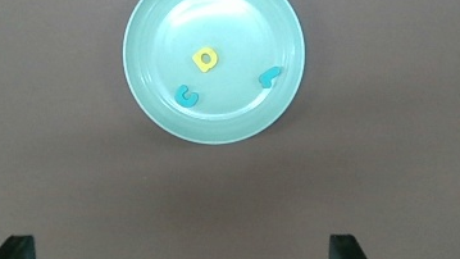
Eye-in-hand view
Input: Fingertips: closer than 0.7 m to the green plate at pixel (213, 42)?
Output: yes
